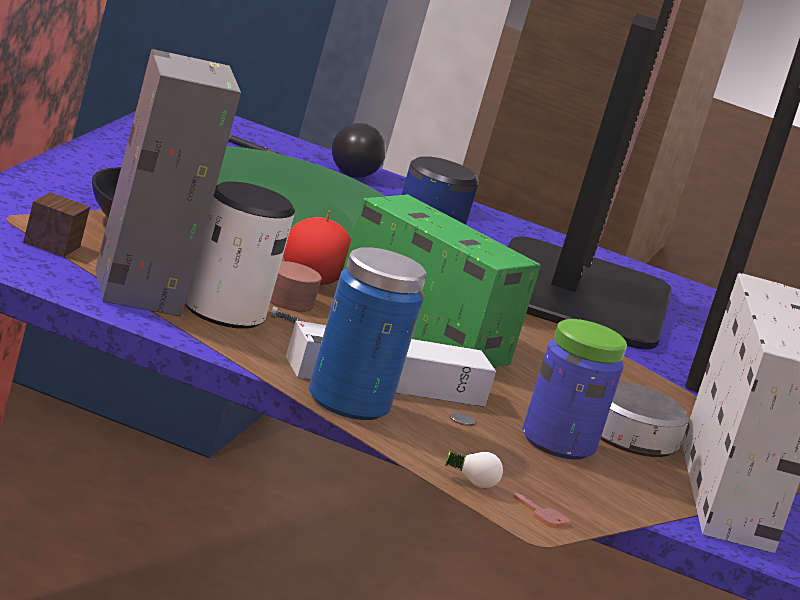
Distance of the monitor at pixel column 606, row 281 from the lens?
287 cm.
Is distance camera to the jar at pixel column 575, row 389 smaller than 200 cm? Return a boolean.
False
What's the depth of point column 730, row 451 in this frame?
230 cm.
